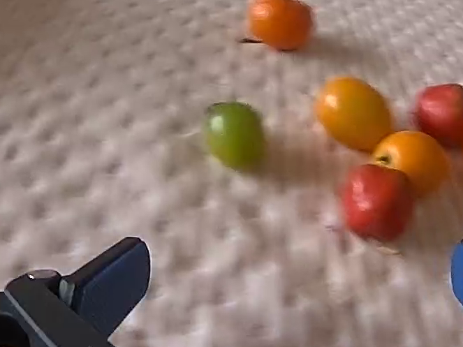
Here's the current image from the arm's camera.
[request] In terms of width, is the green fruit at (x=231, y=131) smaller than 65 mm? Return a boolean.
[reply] true
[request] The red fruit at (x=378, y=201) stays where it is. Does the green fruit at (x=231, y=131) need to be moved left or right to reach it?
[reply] right
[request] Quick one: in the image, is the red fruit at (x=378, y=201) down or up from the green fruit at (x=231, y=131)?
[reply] down
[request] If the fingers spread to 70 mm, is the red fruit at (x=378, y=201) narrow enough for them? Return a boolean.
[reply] true
